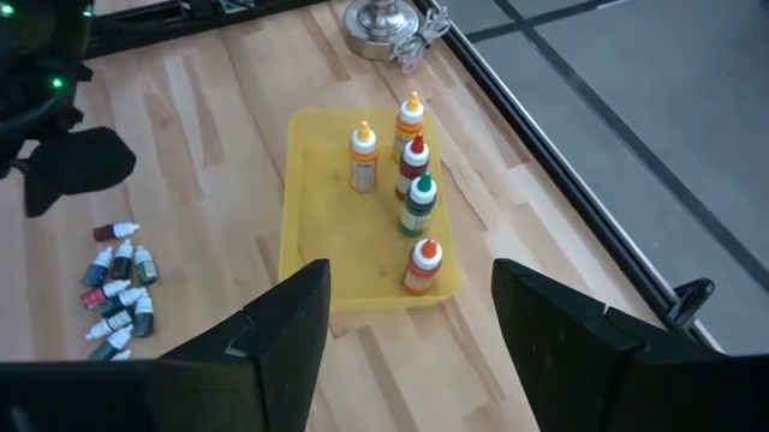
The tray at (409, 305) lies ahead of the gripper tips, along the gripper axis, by 27.6 centimeters.
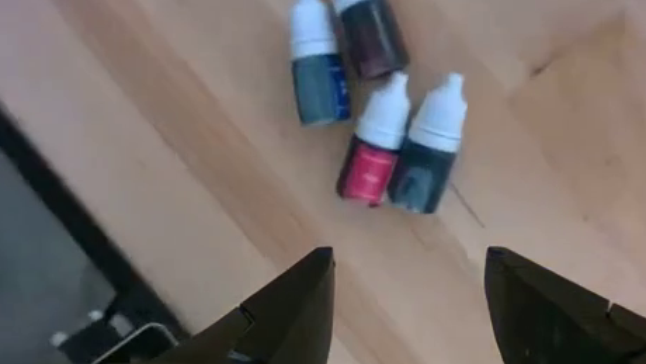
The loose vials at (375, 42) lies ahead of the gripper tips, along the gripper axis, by 6.2 centimeters.
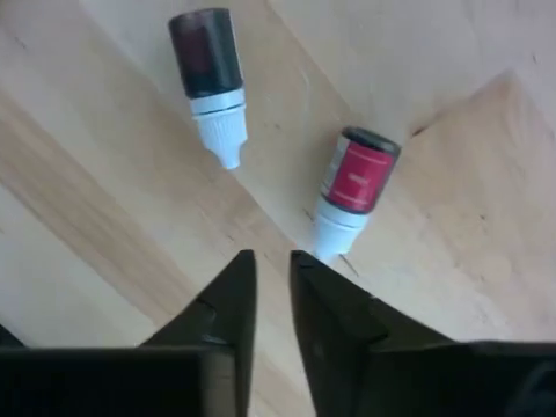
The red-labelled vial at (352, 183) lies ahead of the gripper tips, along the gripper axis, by 1.6 centimeters.
